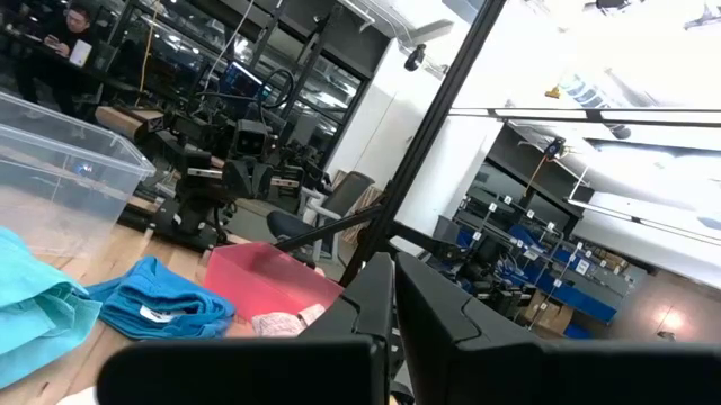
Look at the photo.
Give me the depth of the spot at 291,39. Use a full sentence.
The spot at 291,39 is at a depth of 148 inches.
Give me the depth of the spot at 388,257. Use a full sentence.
The spot at 388,257 is at a depth of 4 inches.
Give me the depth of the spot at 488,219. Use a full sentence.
The spot at 488,219 is at a depth of 179 inches.
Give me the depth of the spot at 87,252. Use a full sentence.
The spot at 87,252 is at a depth of 20 inches.
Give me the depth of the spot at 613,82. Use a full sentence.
The spot at 613,82 is at a depth of 120 inches.
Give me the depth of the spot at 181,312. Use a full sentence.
The spot at 181,312 is at a depth of 17 inches.
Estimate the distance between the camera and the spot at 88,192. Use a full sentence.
In camera coordinates, the spot at 88,192 has a depth of 18 inches.
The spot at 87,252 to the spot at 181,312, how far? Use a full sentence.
The real-world distance between the spot at 87,252 and the spot at 181,312 is approximately 8 inches.
